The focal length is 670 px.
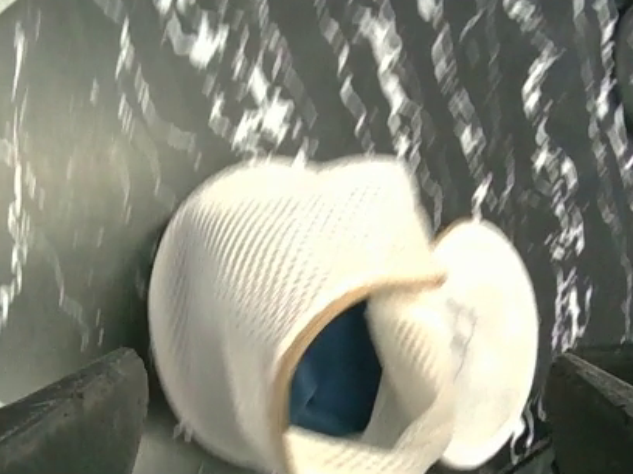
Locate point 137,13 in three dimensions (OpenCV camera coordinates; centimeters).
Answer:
(-8.8, -11.0, 34.2)

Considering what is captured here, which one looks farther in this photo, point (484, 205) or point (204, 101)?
point (484, 205)

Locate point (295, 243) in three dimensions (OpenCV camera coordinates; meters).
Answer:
(-0.007, 0.003, 0.248)

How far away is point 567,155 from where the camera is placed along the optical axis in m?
0.555

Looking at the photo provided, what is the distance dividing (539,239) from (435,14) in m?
0.188

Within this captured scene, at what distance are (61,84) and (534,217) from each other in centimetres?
35.6

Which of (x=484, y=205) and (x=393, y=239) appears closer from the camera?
(x=393, y=239)

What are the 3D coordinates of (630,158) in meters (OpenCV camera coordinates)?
(0.295, -0.073, 0.617)

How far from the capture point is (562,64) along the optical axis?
0.563 metres

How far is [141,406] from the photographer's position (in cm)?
14.8

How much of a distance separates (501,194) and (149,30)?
0.278 meters

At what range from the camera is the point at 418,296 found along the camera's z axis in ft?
1.161

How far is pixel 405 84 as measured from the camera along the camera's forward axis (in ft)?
1.474

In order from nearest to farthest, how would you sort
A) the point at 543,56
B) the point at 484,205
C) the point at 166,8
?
1. the point at 166,8
2. the point at 484,205
3. the point at 543,56

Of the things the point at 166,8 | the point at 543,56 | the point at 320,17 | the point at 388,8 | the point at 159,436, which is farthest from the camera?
the point at 543,56

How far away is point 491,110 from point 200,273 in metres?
0.306

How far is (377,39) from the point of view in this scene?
1.435ft

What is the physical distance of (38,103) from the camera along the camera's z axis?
0.310 m

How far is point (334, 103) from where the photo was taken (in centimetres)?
41.1

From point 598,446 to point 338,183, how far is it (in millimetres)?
195

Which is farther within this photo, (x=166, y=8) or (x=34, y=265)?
(x=166, y=8)

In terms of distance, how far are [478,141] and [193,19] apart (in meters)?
0.226

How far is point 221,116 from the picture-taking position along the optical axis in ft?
1.194
